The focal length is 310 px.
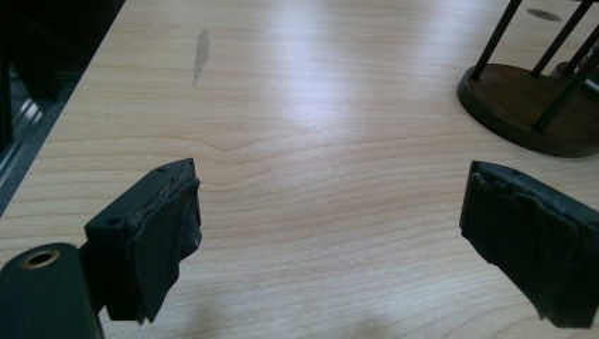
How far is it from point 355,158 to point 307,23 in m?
0.197

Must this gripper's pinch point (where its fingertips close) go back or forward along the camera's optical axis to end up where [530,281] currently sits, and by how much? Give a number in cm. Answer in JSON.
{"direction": "back", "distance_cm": 4.1}

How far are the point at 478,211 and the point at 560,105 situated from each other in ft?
0.517

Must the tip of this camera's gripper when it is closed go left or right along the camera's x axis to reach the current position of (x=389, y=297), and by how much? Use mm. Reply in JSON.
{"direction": "right", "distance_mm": 27}

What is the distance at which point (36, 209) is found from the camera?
0.430ft

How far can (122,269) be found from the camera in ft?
0.205

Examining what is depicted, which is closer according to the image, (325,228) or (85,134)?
(325,228)

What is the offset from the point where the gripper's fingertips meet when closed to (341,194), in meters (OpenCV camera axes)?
(0.012, 0.005, 0.045)

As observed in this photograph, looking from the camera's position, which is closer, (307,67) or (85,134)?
(85,134)

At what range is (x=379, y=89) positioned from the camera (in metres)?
0.237

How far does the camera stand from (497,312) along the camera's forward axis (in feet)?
0.406

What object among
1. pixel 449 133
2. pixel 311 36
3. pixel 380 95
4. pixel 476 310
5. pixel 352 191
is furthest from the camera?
pixel 311 36

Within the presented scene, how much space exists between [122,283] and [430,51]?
0.322 m

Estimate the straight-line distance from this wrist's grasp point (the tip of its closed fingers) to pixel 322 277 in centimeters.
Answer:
3.9

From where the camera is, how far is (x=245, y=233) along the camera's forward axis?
0.135m

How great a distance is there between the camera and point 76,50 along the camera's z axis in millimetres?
1100

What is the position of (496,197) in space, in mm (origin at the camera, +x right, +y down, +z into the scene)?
(52, 7, 80)

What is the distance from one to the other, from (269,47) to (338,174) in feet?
0.500

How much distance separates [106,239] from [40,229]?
0.095 meters

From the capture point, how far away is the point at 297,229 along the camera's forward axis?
14.0cm

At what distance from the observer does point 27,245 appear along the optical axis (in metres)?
0.120

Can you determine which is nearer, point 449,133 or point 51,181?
point 51,181

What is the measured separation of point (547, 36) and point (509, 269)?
44.1 centimetres

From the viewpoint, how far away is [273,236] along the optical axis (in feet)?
0.446

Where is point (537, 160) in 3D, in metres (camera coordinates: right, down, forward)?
(0.155, -0.006, 0.198)

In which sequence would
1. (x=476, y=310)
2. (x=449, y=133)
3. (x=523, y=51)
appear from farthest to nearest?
(x=523, y=51), (x=449, y=133), (x=476, y=310)

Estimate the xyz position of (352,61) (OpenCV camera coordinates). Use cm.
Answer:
(4.6, -9.3, 26.4)
